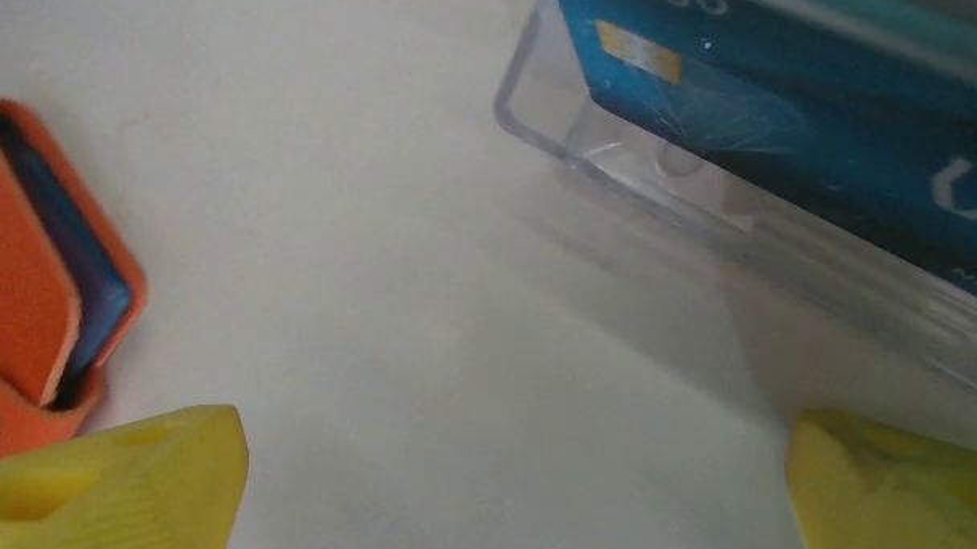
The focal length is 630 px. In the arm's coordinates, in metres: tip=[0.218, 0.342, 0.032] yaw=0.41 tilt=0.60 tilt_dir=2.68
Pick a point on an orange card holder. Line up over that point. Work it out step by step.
Orange card holder: at (40, 414)
Going straight down, the gripper lands at: (562, 402)
Gap right in the image ≈ -0.125 m
Gap up in the image ≈ -0.017 m
Image right, in the arm's axes = (cos(yaw), sin(yaw)) = (cos(0.41), sin(0.41)) = (0.917, 0.399)
Image up, in the arm's axes = (-sin(yaw), cos(yaw)) = (-0.399, 0.917)
Move = gap right * image right + gap up * image up = -0.125 * (0.917, 0.399) + (-0.017) * (-0.399, 0.917) = (-0.108, -0.065) m
Target = tip + move = (0.218, 0.342) + (-0.108, -0.065) = (0.110, 0.277) m
Distance to move = sqrt((-0.108)^2 + (-0.065)^2) = 0.126 m
Already lined up (within 0.02 m)? 0.126 >= 0.02, so no
